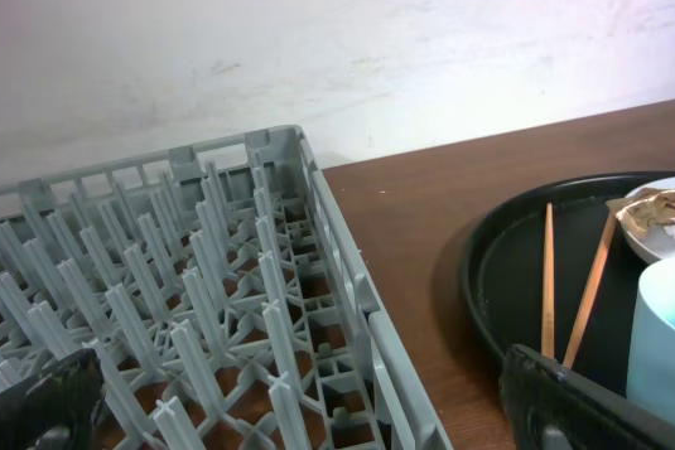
the blue cup distance (gripper tips) ... 8.0 inches
